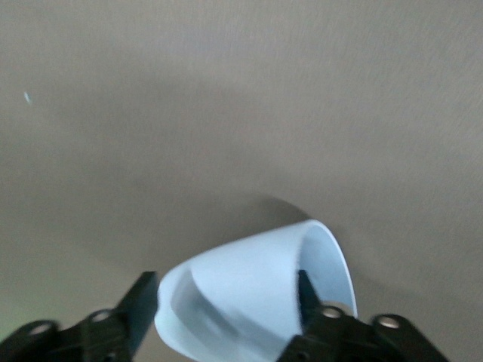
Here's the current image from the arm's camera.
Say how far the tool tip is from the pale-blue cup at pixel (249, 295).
Roughly 37 mm

